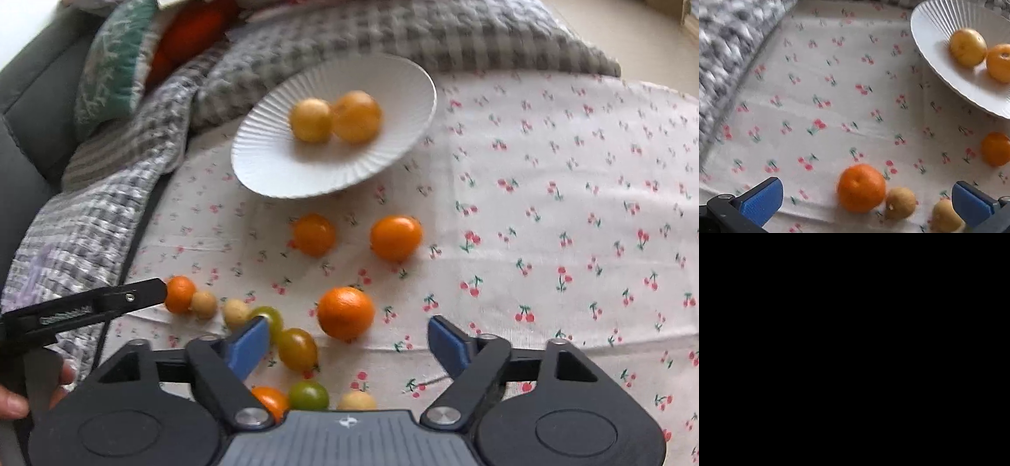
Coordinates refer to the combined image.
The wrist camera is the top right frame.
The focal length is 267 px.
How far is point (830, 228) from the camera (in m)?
0.193
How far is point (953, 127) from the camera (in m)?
0.268
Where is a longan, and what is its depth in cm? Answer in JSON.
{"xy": [900, 203], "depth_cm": 19.5}
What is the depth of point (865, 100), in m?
0.268
